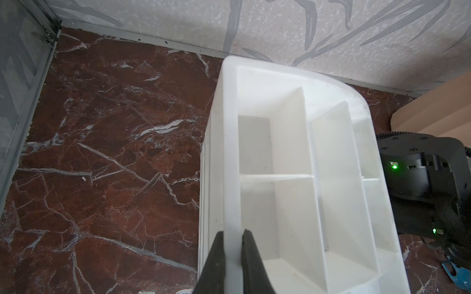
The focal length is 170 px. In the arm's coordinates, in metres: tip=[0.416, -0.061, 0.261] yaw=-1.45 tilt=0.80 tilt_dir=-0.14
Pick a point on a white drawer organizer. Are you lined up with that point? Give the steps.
White drawer organizer: pixel (293, 183)
Where the gripper would land if lowered straight down: (234, 239)
Error right in the image ≈ 0.051 m
Error up in the image ≈ 0.032 m
Image right, in the arm's axes = (cos(yaw), sin(yaw)) = (cos(-1.45), sin(-1.45)) = (0.121, -0.993)
Image up, in the arm's axes = (-sin(yaw), cos(yaw)) = (0.993, 0.121)
Move = error right × image right + error up × image up = 0.051 × (0.121, -0.993) + 0.032 × (0.993, 0.121) = (0.038, -0.047) m
Goal = tip + move = (0.416, -0.061) + (0.038, -0.047) = (0.454, -0.108) m
Distance to move = √(0.038² + (-0.047)²) = 0.060 m
Lined up (within 0.02 m)? 0.060 ≥ 0.02, so no
